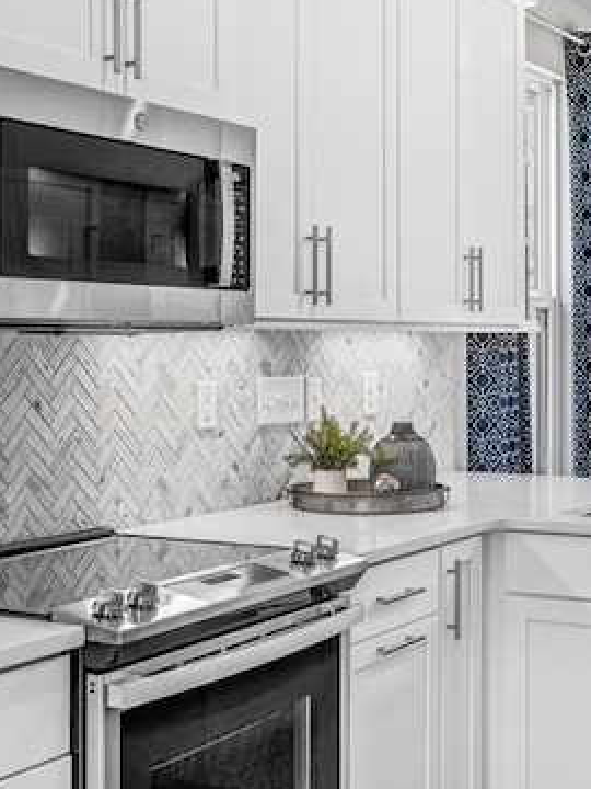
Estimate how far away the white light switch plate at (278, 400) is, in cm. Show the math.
Opposite edges: (281, 375), (281, 425)
Real span ≈ 12.7 cm
Span in the image = 425 − 375 = 50 px
Focal length ≈ 1350 px
Distance = focal length × real span / span in the image = 1350 × 12.7 / 50 = 342.9 cm
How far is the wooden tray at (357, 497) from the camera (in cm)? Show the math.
Opposite edges: (288, 498), (446, 498)
Real span ≈ 38.0 cm
Span in the image = 446 − 288 = 158 px
Distance = focal length × real span / span in the image = 1350 × 38.0 / 158 = 324.7 cm
